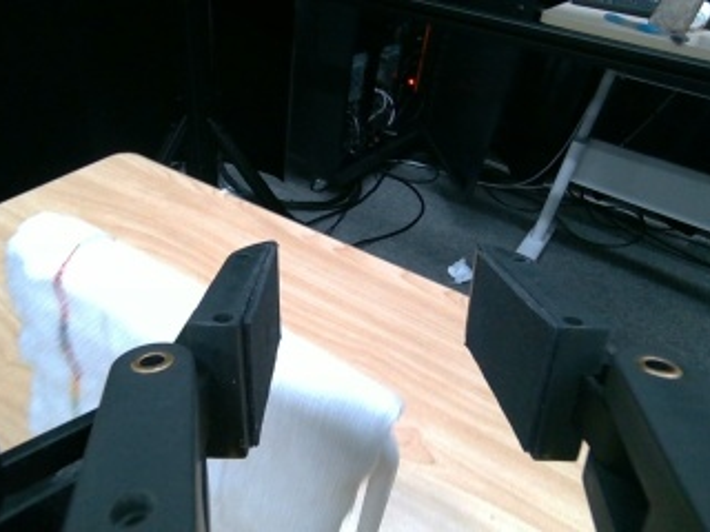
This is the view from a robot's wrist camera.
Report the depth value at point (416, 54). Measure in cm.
~189.2 cm
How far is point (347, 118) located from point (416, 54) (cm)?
~52.0 cm
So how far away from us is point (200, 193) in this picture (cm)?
~55.1 cm
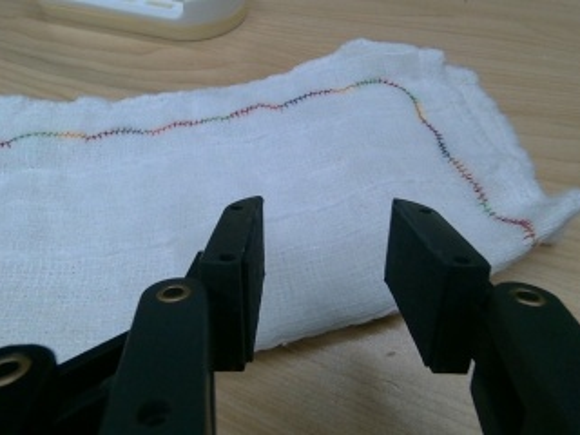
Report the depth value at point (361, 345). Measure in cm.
~13.6 cm
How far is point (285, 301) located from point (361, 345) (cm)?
~3.0 cm
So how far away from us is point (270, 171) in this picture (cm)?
~18.0 cm
